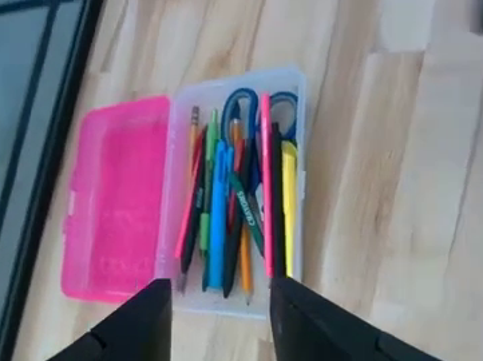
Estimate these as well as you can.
I need the distance from the fingertips to the lid located at column 117, row 178. (in mm) No need to be exact.
405 millimeters
How far is the pink pencil located at column 265, row 96 displaced sideways from the gripper fingers, in mm? No need to be exact.
right 62 millimeters
How much up-down offset separates the pink pencil located at column 265, row 96 from the TCP's approach line in the tool frame, in mm? No need to be exact.
up 30 millimeters
What's the approach distance from the fingertips to the pink pencil located at column 265, row 96, in mm? No need to be exact.
306 millimeters
